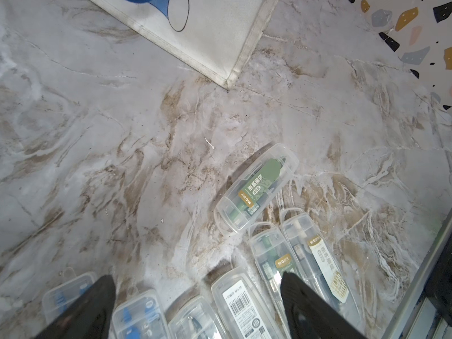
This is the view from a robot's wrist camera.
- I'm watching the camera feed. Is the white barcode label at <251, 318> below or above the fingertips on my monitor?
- Below.
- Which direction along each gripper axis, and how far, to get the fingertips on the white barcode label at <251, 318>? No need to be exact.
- Right by 2 inches, down by 5 inches, forward by 2 inches.
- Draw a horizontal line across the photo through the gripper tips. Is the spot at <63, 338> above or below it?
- Below.
